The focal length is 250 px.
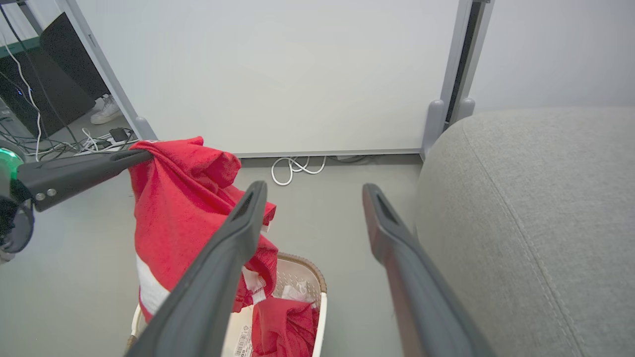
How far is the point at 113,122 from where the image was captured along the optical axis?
1.510m

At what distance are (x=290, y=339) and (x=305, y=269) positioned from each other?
0.108 m

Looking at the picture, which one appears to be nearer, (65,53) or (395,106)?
(395,106)

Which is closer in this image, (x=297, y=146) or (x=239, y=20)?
(x=239, y=20)

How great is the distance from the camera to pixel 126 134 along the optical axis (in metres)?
1.237

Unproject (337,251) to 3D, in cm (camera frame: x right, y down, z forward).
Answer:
(5.6, 18.6, 61.1)

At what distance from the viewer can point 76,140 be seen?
1.296 meters

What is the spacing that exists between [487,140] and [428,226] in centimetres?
16.2

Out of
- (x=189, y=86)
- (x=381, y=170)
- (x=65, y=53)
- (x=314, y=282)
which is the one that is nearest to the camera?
(x=314, y=282)

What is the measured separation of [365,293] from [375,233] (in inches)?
19.94

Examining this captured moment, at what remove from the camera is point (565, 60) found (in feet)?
1.797

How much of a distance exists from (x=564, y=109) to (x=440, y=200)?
24.5cm

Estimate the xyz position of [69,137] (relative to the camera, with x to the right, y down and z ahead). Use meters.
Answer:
(-1.426, -0.231, 1.342)

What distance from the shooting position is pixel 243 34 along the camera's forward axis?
60.8cm

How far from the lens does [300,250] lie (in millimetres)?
625

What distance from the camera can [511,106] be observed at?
64.4 cm

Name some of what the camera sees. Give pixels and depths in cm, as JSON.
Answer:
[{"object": "basket", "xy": [311, 280], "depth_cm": 42.8}, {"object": "jersey", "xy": [174, 208], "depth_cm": 18.5}, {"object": "grey sofa", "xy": [536, 208], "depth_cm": 23.0}]

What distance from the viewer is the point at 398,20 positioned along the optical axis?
0.551 meters
